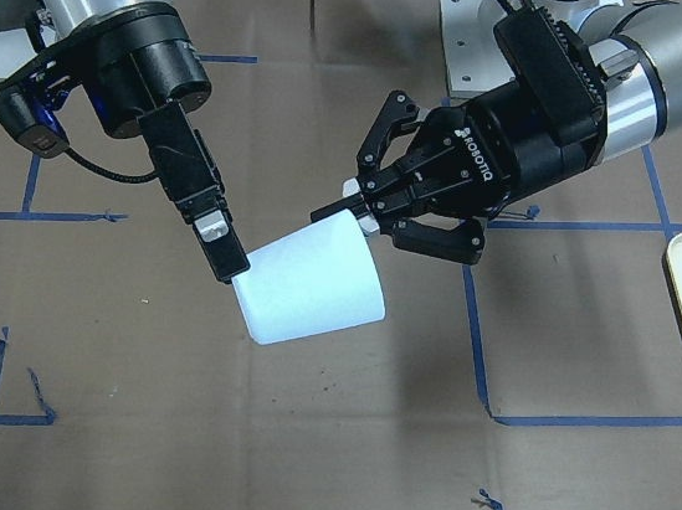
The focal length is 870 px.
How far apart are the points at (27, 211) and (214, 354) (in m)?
0.274
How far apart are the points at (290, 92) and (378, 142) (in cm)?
52.7
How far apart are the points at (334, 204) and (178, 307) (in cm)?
38.6
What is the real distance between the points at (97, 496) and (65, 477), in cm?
3.9
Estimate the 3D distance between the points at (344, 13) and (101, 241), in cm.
44.7
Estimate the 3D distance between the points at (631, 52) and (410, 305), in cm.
42.5
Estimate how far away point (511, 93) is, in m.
0.553
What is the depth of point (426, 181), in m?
0.558
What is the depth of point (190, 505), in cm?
80.6
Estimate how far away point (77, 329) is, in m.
0.899
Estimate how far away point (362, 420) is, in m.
0.858
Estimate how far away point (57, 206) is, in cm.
96.9
